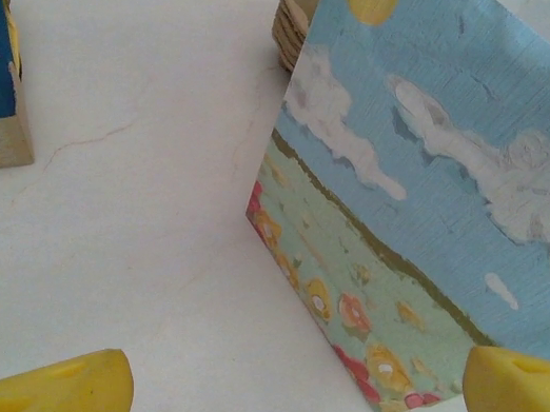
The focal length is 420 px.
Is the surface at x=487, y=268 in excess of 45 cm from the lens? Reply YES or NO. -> NO
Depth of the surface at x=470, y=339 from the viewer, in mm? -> 220 mm
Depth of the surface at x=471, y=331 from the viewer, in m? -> 0.217 m
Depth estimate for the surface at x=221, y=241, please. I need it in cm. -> 36.8 cm
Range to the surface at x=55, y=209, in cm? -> 34.2 cm
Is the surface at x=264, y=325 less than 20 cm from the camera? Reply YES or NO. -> NO
